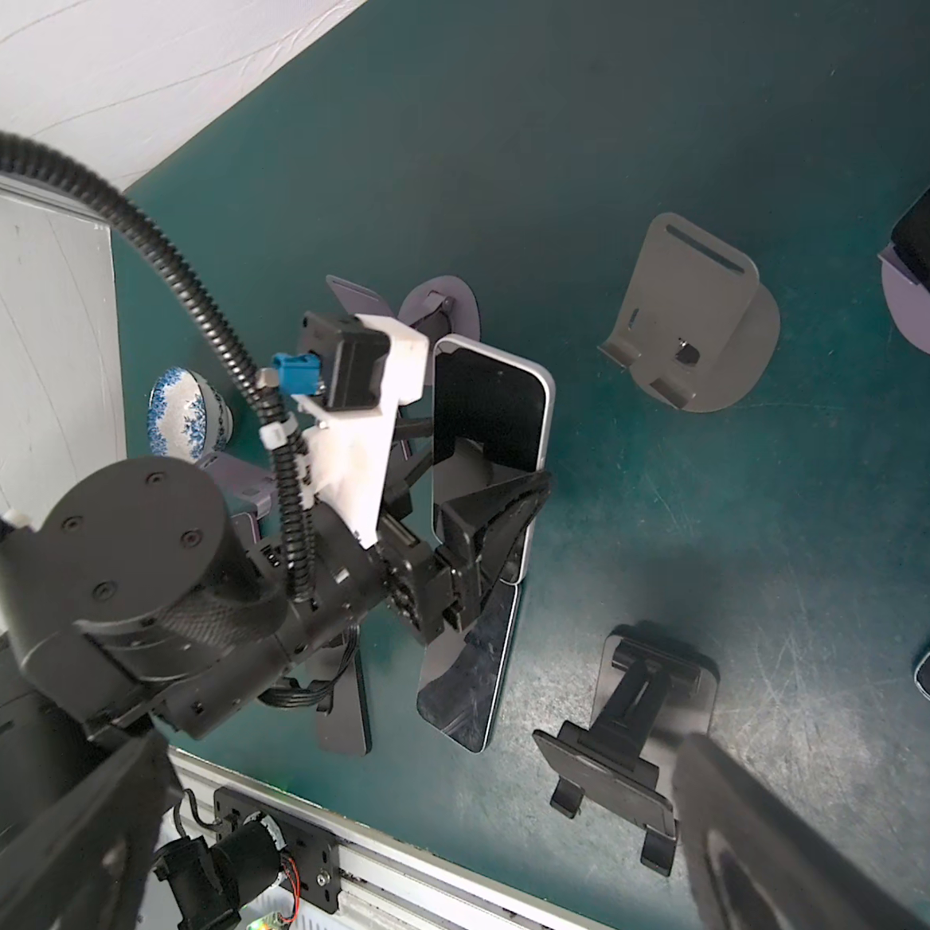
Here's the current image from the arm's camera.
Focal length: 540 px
In gripper coordinates, the offset from the fingertips to the grey stand at [692, 340] is 15 cm to the right, 1 cm up and 23 cm forward.
The straight-line distance between the gripper tips and the black stand at [655, 691] is 27 cm.
The gap from the gripper tips to the phone at [496, 392] is around 21 cm.
